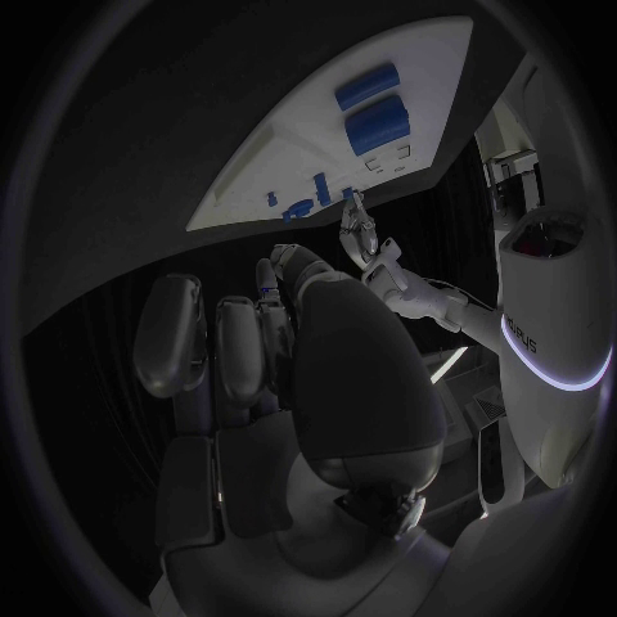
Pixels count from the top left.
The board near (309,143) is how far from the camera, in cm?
about 14.6 cm

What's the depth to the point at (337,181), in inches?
about 11.0 in

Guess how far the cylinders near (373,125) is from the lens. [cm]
about 10.8 cm

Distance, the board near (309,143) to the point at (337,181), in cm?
about 15.1 cm

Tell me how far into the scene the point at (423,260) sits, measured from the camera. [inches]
about 46.7 in

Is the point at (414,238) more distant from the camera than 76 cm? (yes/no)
yes

